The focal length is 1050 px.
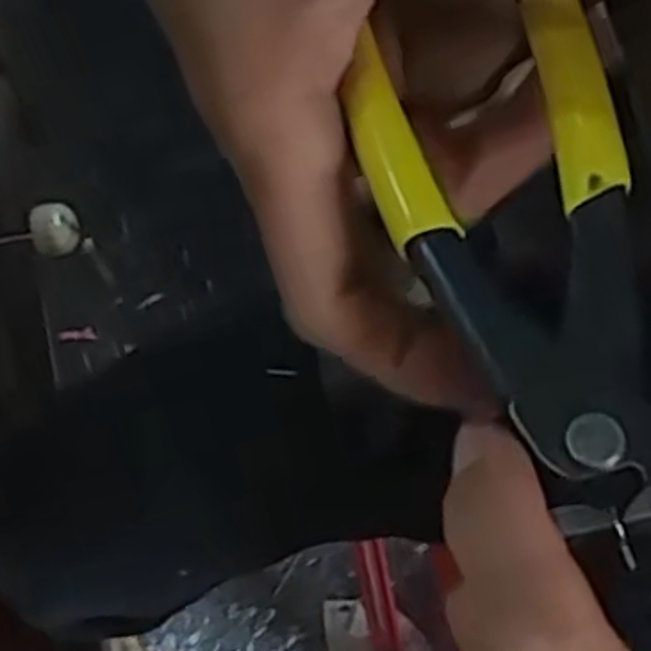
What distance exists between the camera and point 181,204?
1.17 meters

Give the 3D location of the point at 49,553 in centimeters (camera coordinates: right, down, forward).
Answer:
(-12.7, 10.5, 47.5)

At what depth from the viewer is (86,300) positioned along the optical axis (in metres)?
1.12

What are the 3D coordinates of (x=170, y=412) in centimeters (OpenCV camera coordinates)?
(-6.8, 3.9, 45.6)

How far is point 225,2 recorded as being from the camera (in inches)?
7.66

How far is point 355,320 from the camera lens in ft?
0.68

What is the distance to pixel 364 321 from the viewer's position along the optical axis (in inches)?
8.19

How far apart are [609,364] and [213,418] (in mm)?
301

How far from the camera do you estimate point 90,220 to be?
116.1 centimetres

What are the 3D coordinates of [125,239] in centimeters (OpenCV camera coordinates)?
(-21.4, -8.9, 114.0)

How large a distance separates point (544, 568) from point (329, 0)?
0.10 metres

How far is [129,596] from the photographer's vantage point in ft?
1.65

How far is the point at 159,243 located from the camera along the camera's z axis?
113.4 centimetres

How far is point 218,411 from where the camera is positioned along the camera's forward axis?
0.46 meters
